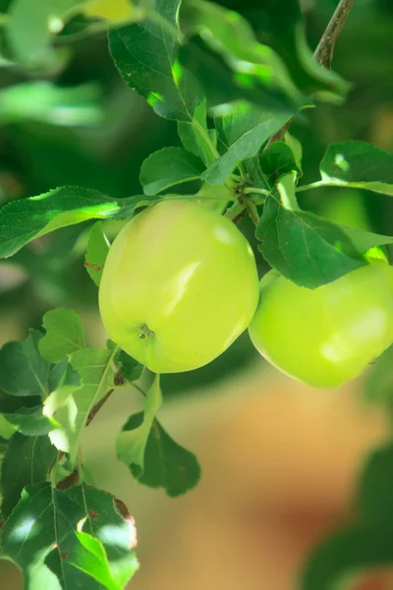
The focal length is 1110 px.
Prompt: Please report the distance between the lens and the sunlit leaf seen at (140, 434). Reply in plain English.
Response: Looks like 54.2 centimeters.

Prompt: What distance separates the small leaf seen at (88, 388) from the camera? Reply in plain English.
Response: Looks like 51.8 centimeters.

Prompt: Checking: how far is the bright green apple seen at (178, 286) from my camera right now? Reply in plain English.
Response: Estimated at 46.7 centimeters.

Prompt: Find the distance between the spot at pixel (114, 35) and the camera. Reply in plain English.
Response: The depth is 49.0 centimeters.

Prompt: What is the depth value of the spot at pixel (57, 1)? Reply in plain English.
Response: It's about 37.5 centimeters away.

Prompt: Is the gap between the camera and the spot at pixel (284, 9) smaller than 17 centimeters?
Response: nope

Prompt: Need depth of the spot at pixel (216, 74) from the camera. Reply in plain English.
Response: It's roughly 37.6 centimeters from the lens.

